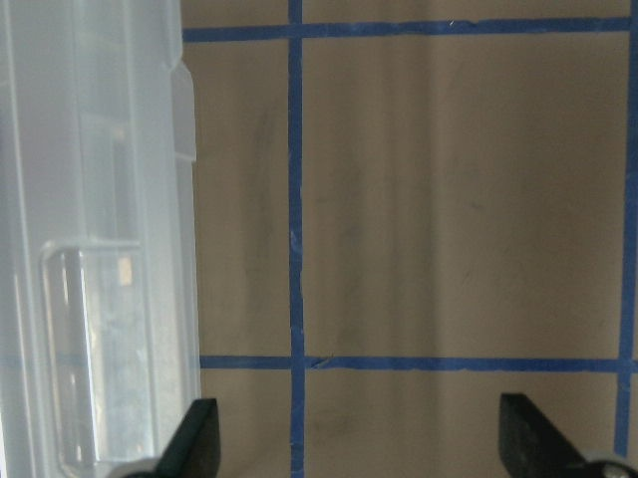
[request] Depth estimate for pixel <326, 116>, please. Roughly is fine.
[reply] 0.33 m, roughly.
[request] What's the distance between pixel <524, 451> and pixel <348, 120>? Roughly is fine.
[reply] Close to 0.25 m.
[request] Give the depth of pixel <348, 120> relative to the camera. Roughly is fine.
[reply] Roughly 0.33 m.
